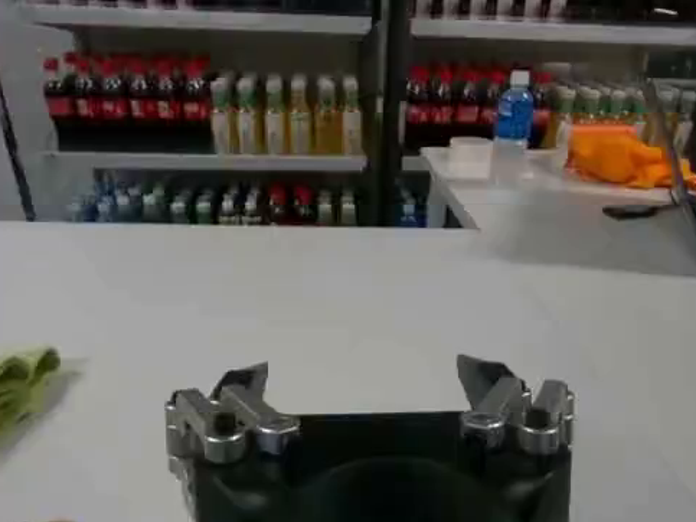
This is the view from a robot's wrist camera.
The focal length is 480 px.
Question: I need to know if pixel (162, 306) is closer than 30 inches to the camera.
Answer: yes

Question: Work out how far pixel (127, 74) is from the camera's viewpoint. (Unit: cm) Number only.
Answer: 129.3

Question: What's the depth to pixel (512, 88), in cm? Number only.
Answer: 86.4

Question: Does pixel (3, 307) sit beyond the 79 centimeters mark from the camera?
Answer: no

